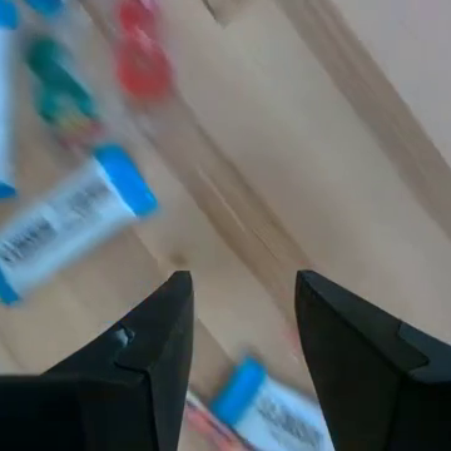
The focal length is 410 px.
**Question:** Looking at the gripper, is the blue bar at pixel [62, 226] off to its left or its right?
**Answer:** left

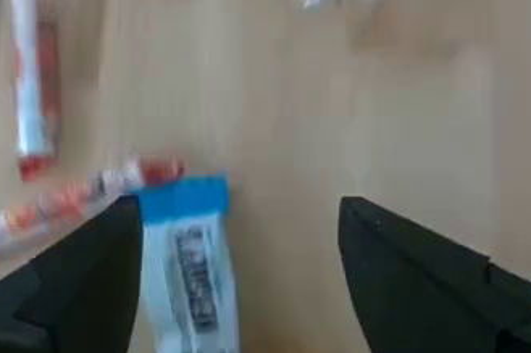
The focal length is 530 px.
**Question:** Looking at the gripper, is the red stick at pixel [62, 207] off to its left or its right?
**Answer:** left

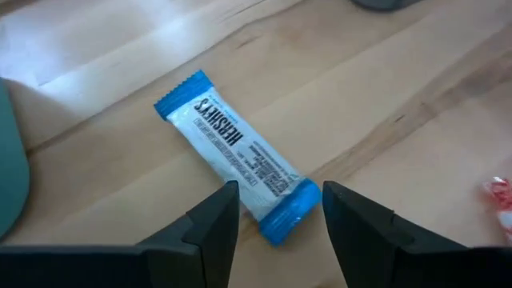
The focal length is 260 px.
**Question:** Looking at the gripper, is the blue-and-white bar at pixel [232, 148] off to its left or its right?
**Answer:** left

